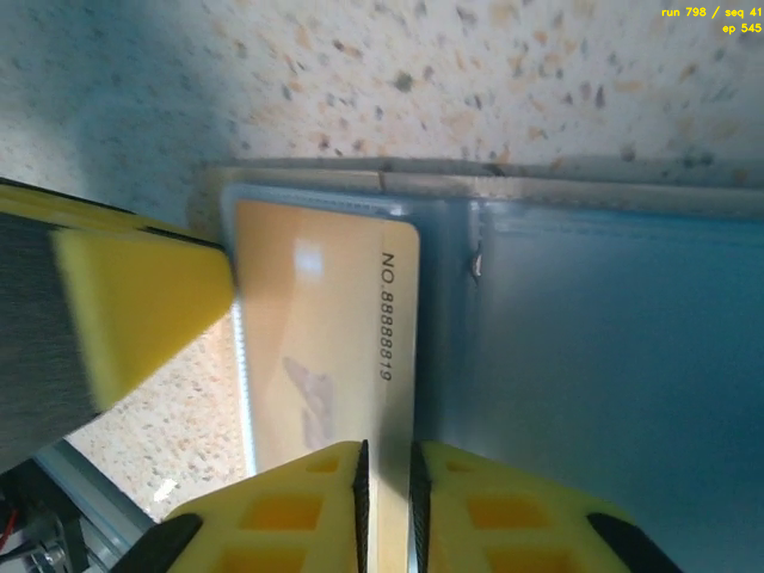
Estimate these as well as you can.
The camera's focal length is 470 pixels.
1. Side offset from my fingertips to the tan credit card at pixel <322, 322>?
left: 1.5cm
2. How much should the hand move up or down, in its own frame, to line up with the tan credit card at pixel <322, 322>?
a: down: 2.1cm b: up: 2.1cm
b
